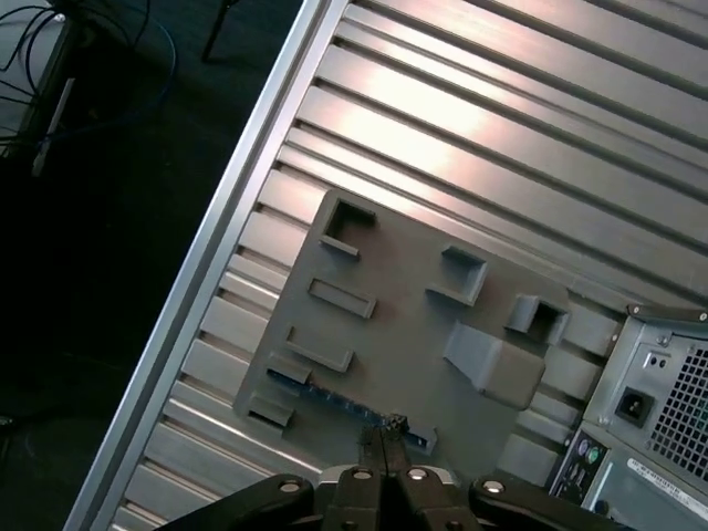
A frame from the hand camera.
The distance between the lens and the grey fixture plate at pixel (409, 321) is 0.359 m.
Depth comparison of the surface at (55, 131) and the surface at (474, 416): the farther is the surface at (55, 131).
The distance from the surface at (419, 347) to the grey fixture plate at pixel (409, 321) is 0.023 m.
Between the surface at (482, 101) and the surface at (144, 50), the more distant from the lens is the surface at (144, 50).
The depth at the surface at (419, 347) is 0.358 m.
The vector from the surface at (482, 101) to the surface at (584, 318) has a length of 0.200 m.
The distance of the surface at (474, 416) from the surface at (144, 50) is about 1.350 m.
